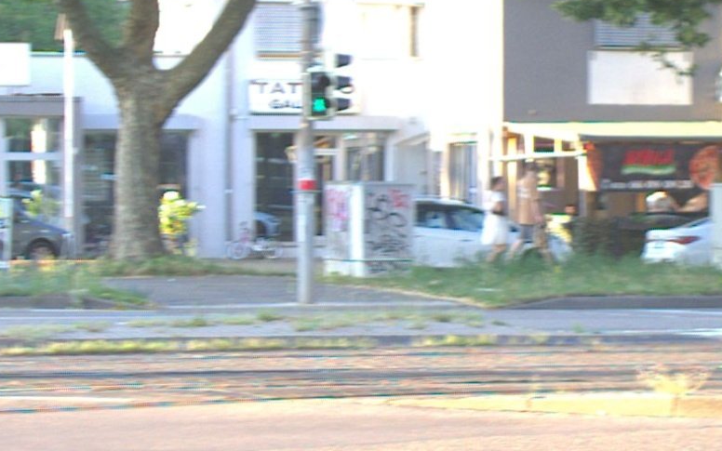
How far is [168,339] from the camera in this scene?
66.2ft

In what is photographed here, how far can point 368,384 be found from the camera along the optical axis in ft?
53.9

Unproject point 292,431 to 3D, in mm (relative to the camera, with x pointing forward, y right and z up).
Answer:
(14192, -305, -915)

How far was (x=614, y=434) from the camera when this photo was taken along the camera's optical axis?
46.7ft

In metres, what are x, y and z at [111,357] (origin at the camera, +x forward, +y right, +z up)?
(18.41, -1.45, -0.76)

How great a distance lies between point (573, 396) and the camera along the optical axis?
1623 cm

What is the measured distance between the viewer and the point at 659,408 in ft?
51.5

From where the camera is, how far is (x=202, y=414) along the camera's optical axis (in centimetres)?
1492

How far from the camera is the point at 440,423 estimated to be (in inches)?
578

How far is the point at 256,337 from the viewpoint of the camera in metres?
20.5

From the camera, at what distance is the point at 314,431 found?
14.2 metres
